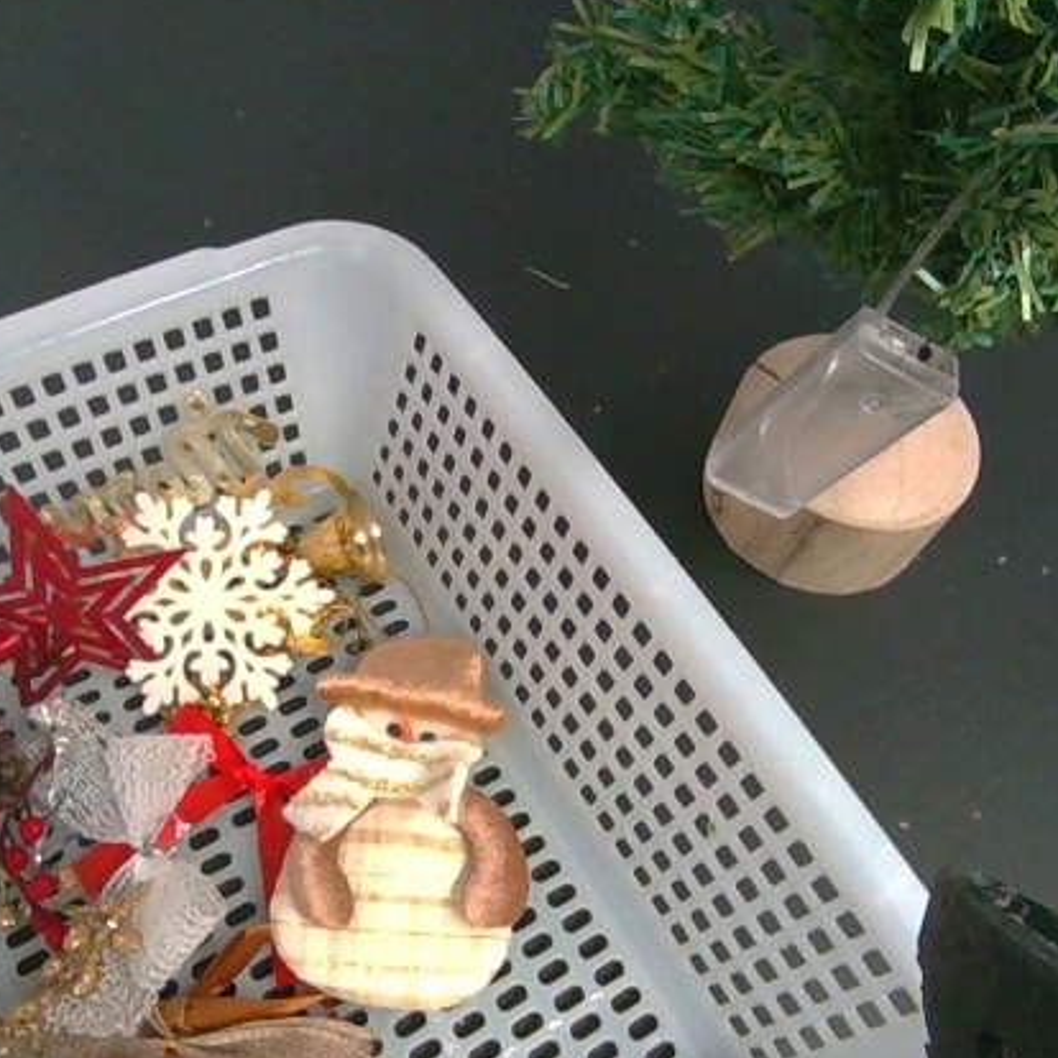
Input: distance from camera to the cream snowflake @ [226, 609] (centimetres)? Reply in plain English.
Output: Measured from the camera, the cream snowflake @ [226, 609] is 36 centimetres away.
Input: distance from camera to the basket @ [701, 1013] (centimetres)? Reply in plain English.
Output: Measured from the camera, the basket @ [701, 1013] is 32 centimetres away.
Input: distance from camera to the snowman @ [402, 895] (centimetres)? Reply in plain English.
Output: Measured from the camera, the snowman @ [402, 895] is 32 centimetres away.
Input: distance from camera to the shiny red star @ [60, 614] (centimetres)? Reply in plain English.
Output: Measured from the camera, the shiny red star @ [60, 614] is 34 centimetres away.
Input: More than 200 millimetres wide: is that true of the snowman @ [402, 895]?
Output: No
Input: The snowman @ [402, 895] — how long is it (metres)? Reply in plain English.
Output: The longest side of the snowman @ [402, 895] is approximately 0.12 metres.
